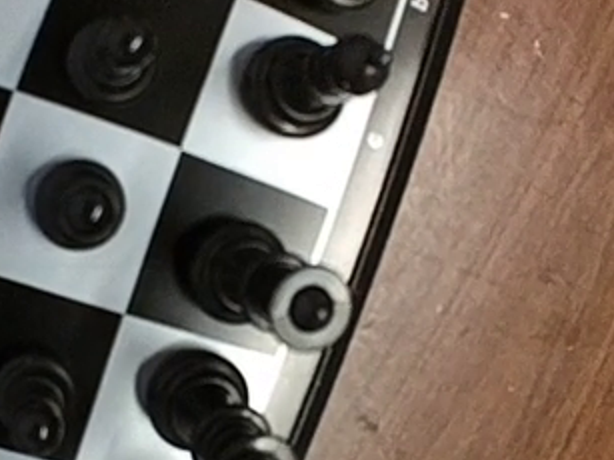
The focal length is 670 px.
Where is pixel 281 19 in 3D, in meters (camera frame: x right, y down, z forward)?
(-0.004, -0.040, 0.125)

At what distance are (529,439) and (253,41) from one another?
13.4cm

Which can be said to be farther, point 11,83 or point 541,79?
point 541,79

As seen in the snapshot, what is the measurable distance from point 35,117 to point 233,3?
4.2 cm

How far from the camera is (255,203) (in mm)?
126

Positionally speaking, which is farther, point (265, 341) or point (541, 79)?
point (541, 79)

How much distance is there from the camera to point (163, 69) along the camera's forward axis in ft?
0.383

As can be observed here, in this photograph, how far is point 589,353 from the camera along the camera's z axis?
0.619 ft

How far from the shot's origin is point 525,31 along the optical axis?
168mm

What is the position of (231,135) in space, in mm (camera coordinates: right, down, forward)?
(-14, -17, 123)

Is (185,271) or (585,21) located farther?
(585,21)

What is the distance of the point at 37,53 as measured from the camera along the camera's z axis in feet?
0.353

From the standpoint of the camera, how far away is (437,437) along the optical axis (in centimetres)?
16.9

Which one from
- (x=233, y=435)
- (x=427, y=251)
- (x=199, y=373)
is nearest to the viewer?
(x=233, y=435)

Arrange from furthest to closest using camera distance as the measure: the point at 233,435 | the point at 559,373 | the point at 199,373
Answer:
the point at 559,373 → the point at 199,373 → the point at 233,435

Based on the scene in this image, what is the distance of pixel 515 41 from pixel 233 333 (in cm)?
10.6

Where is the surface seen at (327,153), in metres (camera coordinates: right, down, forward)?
(0.004, -0.015, 0.130)

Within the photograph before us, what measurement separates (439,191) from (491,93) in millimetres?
30

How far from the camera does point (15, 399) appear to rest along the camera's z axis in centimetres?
10.4

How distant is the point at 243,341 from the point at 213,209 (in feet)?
0.085

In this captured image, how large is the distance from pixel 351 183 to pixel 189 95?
0.118ft

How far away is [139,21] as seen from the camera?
0.112 m

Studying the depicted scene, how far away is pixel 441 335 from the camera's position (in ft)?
0.543
